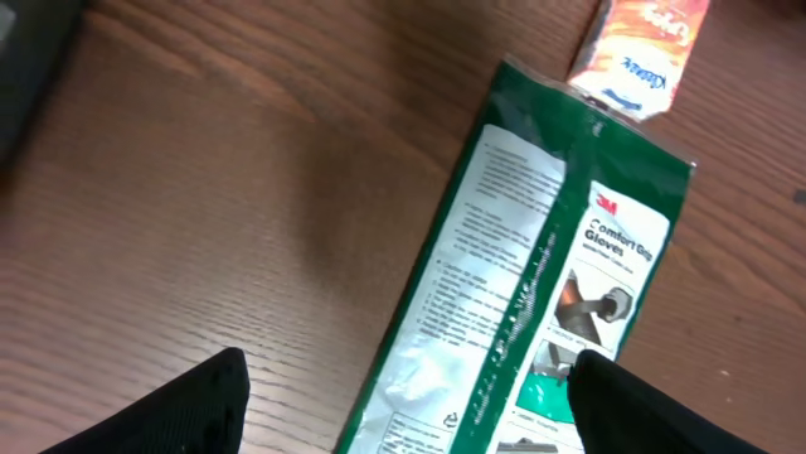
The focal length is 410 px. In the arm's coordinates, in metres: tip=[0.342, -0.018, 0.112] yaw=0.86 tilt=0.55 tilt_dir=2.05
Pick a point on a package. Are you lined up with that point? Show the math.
Package: at (558, 213)
Spot straight below the gripper: (352, 303)
Gap right in the image ≈ 0.112 m
Gap up in the image ≈ 0.049 m
Image right, in the arm's axes = (cos(yaw), sin(yaw)) = (cos(0.86), sin(0.86)) = (0.652, 0.758)
Image up, in the arm's axes = (-sin(yaw), cos(yaw)) = (-0.758, 0.652)
Move = gap right × image right + gap up × image up = 0.112 × (0.652, 0.758) + 0.049 × (-0.758, 0.652) = (0.036, 0.117) m
Target = tip + move = (0.342, -0.018) + (0.036, 0.117) = (0.378, 0.099) m
Distance to move = √(0.036² + 0.117²) = 0.122 m
Lined up (within 0.02 m)? 0.122 ≥ 0.02, so no
